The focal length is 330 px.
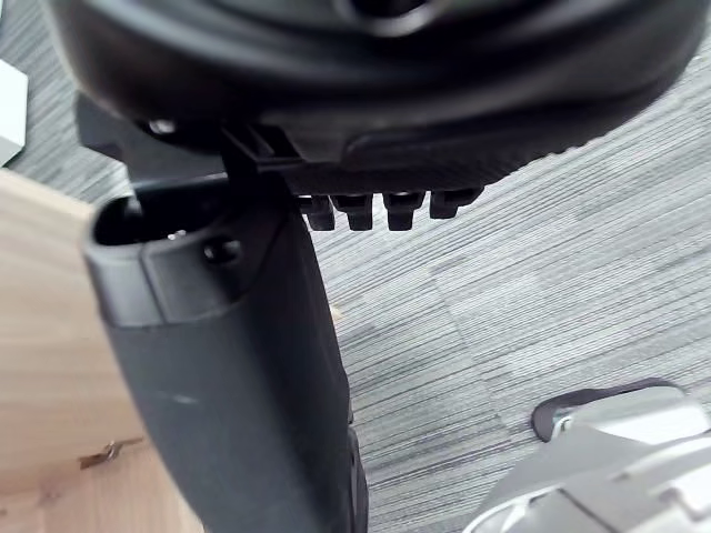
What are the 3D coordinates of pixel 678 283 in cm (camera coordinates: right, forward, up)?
(44.4, 46.4, -1.8)

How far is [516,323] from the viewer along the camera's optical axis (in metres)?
0.524

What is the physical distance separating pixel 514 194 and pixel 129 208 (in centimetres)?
60.7

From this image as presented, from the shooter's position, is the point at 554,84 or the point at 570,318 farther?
the point at 570,318

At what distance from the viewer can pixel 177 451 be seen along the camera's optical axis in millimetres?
63

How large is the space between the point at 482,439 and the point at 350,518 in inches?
19.29

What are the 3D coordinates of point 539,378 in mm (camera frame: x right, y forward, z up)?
(264, 497, -159)

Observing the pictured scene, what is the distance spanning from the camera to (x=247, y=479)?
68mm

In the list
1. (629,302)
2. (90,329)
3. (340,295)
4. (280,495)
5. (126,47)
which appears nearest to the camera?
(126,47)

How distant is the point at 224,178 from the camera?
0.054 meters

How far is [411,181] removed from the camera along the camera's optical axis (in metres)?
0.072

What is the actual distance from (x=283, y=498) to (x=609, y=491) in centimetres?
20.4

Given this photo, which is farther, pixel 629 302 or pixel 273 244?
pixel 629 302

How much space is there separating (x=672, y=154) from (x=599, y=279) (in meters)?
0.226

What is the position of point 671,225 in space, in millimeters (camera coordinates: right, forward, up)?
(452, 483, 66)

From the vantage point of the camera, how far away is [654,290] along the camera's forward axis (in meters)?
0.472

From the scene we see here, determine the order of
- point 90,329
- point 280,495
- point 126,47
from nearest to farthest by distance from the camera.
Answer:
point 126,47 → point 280,495 → point 90,329

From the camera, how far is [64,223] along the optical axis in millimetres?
205

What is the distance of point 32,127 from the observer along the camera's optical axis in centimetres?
111.7

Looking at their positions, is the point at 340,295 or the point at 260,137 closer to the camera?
the point at 260,137

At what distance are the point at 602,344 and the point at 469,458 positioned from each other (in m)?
0.256

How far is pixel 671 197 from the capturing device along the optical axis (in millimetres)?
491

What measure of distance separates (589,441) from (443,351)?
0.294 meters
